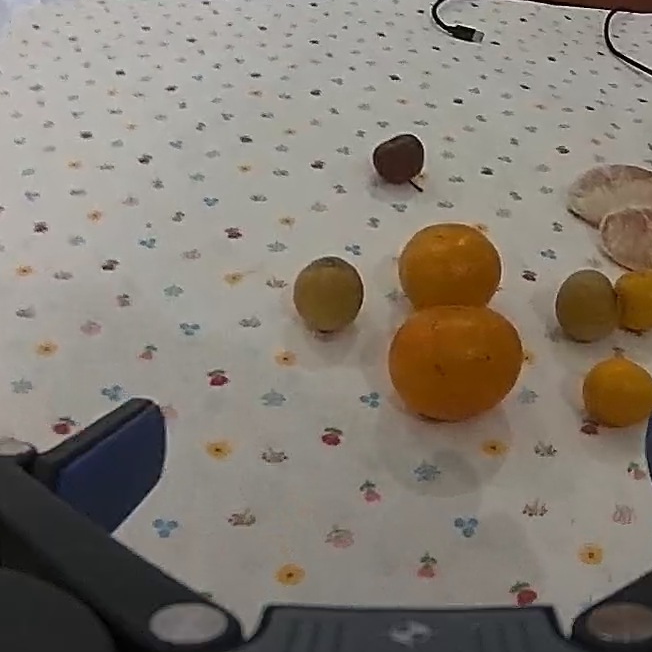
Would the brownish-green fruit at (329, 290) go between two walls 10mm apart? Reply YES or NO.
NO.

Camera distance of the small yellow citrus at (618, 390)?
239mm.

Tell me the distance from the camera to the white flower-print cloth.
312mm.

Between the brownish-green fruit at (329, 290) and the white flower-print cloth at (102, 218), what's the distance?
122mm.

